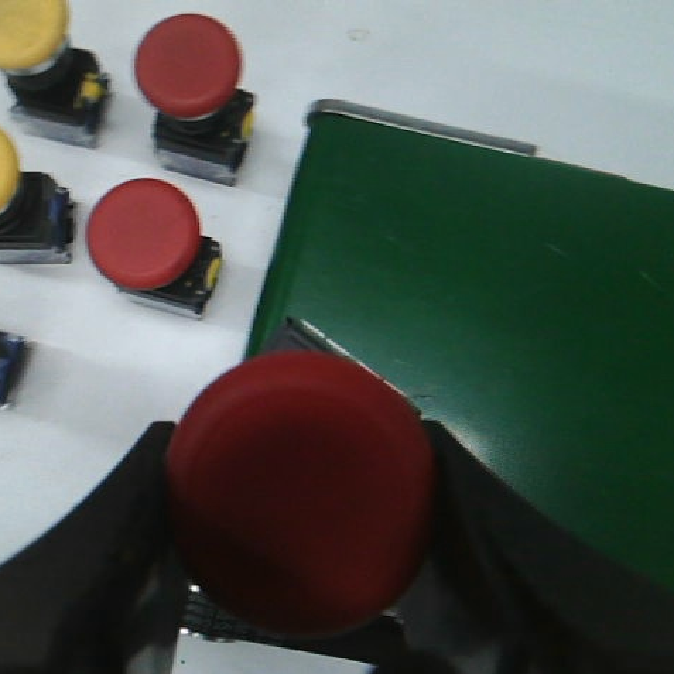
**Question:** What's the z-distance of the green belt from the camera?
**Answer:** It's roughly 0.229 metres from the lens.

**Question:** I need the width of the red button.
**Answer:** It's about 0.037 metres across.

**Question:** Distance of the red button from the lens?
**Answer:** About 0.097 metres.

